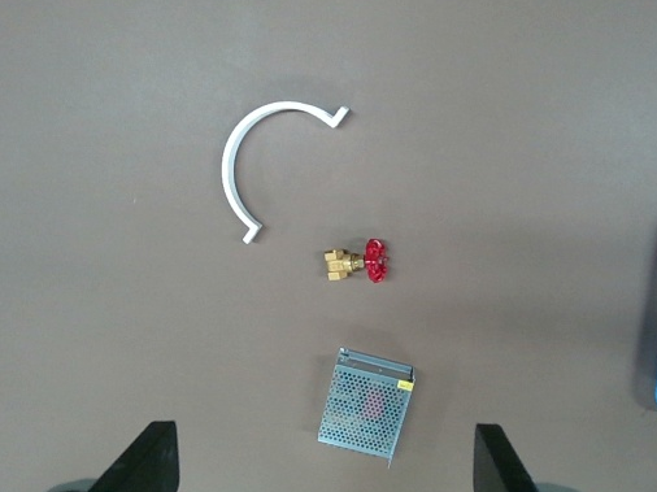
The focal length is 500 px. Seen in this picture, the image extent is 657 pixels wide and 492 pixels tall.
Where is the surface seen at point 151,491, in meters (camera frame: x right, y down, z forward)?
(-0.047, 0.065, 0.133)

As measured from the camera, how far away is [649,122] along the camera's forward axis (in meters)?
0.558

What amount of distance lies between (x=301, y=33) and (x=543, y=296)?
428 mm

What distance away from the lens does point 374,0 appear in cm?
57.4

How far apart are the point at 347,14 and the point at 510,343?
1.451ft

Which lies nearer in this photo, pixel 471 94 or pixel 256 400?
pixel 471 94

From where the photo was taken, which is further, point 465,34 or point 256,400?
point 256,400

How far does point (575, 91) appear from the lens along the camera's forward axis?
0.563 m

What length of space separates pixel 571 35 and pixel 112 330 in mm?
674

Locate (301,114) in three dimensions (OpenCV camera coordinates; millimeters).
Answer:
(-31, -156, 605)

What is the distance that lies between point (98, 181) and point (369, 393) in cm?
43.4

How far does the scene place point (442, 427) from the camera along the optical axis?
0.652m

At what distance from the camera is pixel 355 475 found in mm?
679

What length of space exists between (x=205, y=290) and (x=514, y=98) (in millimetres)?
446

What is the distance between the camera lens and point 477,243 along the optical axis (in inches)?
23.86

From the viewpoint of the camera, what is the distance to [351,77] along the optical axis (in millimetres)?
591

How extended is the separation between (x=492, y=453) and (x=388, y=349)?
0.524 metres

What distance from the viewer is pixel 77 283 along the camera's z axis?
26.70 inches

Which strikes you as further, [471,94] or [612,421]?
[612,421]

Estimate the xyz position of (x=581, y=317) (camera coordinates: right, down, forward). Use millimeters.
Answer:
(315, 89, 606)

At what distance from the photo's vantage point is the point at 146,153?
0.637m
